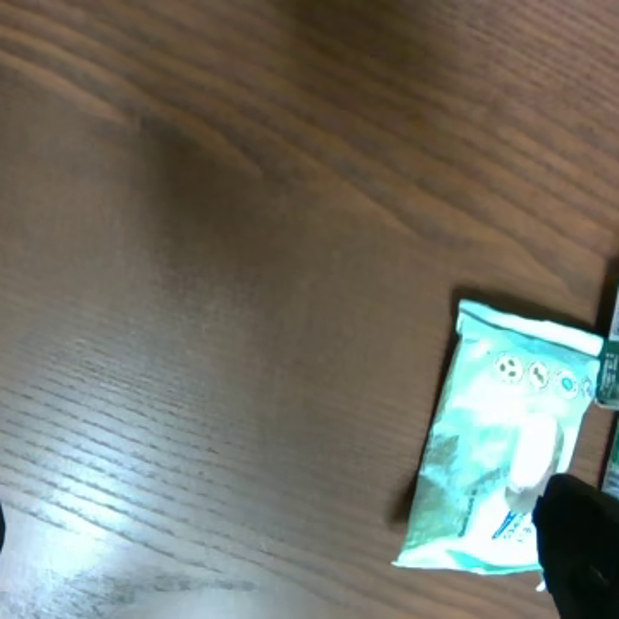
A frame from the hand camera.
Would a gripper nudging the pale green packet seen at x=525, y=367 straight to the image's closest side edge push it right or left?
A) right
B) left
A) right
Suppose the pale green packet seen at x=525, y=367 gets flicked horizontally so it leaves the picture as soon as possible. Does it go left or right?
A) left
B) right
B) right
